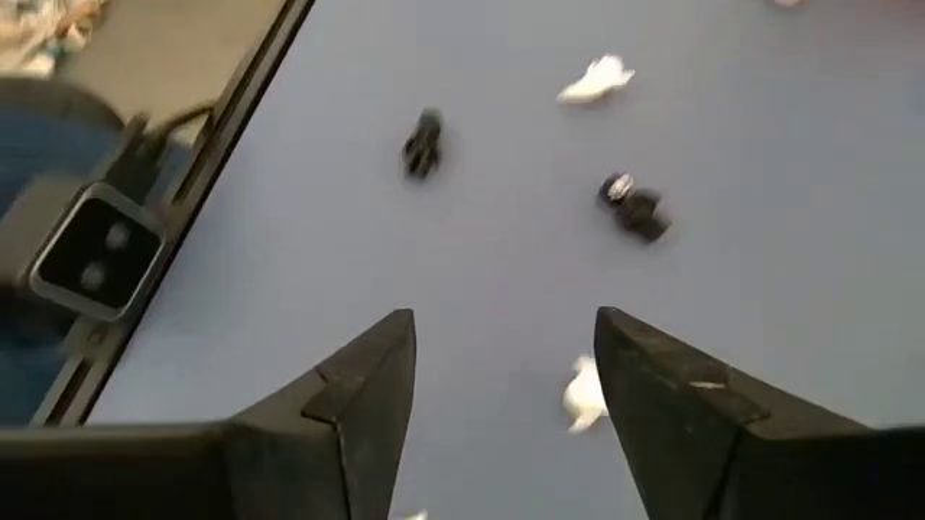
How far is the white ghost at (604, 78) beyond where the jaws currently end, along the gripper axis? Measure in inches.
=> 6.4 in along the approach axis.
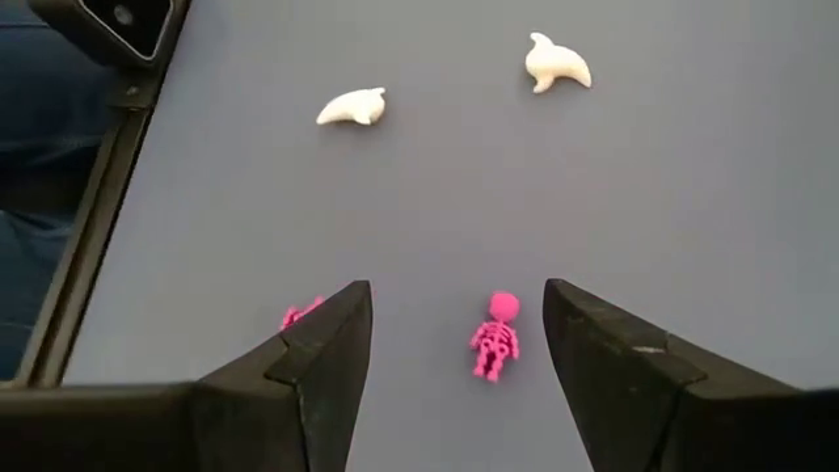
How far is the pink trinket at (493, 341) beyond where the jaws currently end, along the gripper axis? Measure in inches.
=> 1.8 in along the approach axis.
